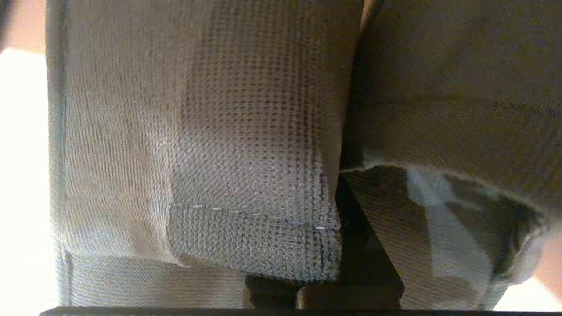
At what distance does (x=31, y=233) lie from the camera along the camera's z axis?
0.291 metres
